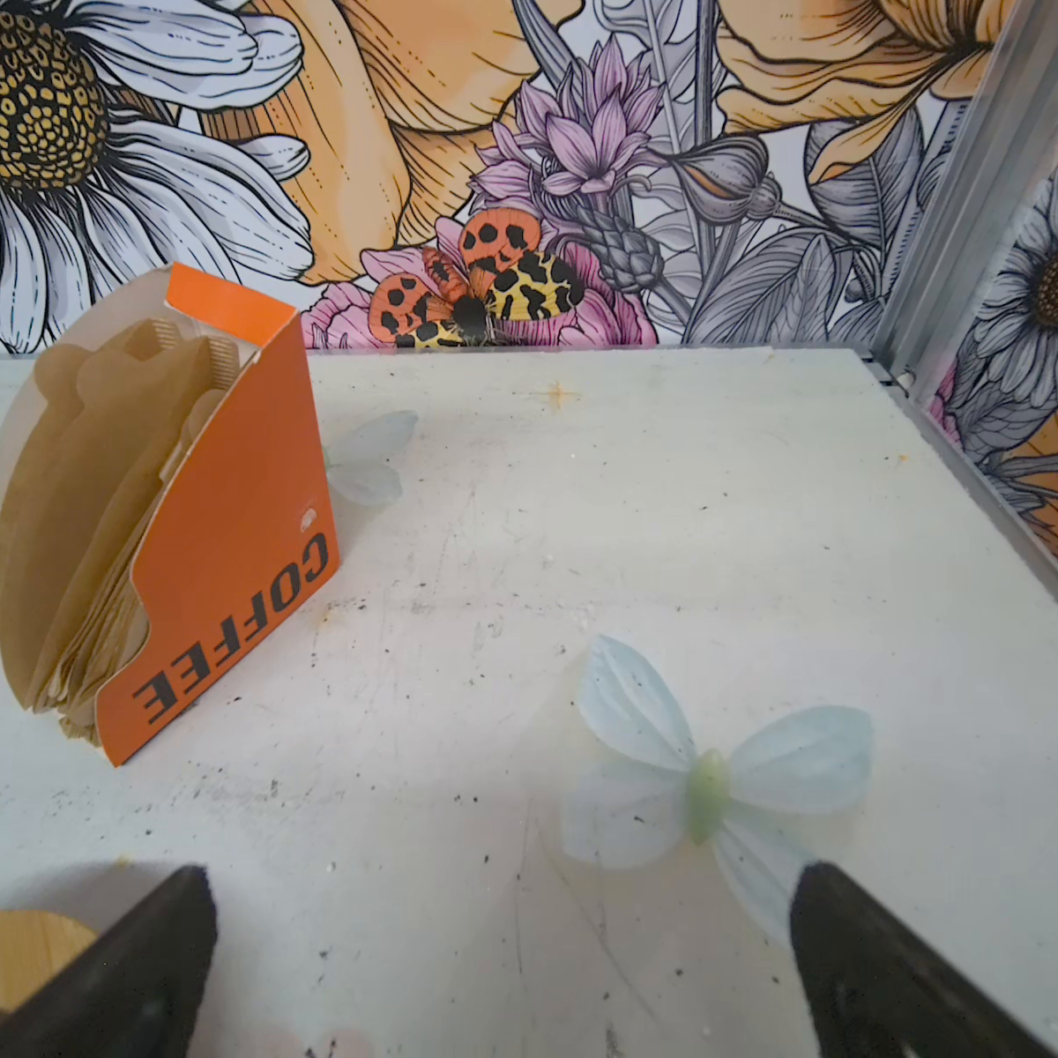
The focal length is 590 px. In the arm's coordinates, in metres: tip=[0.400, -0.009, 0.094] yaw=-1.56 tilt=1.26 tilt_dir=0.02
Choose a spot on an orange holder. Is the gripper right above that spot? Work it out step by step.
Orange holder: pixel (241, 549)
Going straight down, the gripper lands at: (507, 1020)
Gap right in the image ≈ -0.088 m
Gap up in the image ≈ 0.113 m
Image right, in the arm's axes = (cos(yaw), sin(yaw)) = (cos(-1.56), sin(-1.56)) = (0.011, -1.000)
Image up, in the arm's axes = (-sin(yaw), cos(yaw)) = (1.000, 0.011)
Move = gap right × image right + gap up × image up = -0.088 × (0.011, -1.000) + 0.113 × (1.000, 0.011) = (0.112, 0.089) m
New position = tip + move = (0.400, -0.009) + (0.112, 0.089) = (0.512, 0.080) m
Length of the move = √(0.112² + 0.089²) = 0.143 m
Lined up (within 0.02 m)? 0.143 ≥ 0.02, so no
